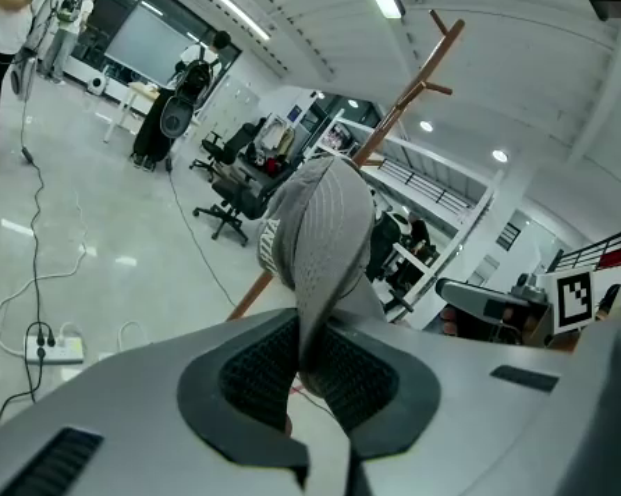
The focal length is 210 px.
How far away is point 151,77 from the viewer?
9.156 ft

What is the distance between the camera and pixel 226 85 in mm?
3422

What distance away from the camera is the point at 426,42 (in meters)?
1.371

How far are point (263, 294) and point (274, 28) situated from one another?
165.77 inches

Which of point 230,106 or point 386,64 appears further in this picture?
point 230,106

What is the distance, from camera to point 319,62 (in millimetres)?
2857

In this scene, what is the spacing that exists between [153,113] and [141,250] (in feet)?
4.890

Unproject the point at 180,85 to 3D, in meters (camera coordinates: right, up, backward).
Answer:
(-1.259, 1.527, -1.433)

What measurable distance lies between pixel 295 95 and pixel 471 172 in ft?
16.385

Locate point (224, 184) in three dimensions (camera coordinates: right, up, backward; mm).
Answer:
(-804, 579, -1811)

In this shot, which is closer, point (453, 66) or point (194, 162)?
point (453, 66)

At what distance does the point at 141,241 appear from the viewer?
1.262 m

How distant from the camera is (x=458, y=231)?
1470 mm

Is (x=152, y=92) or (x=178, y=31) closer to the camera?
(x=152, y=92)

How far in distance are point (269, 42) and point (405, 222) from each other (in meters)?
4.391

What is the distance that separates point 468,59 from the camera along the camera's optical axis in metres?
1.260

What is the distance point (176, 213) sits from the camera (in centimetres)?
180.0

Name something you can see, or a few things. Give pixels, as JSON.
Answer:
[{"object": "cap", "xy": [320, 229]}]
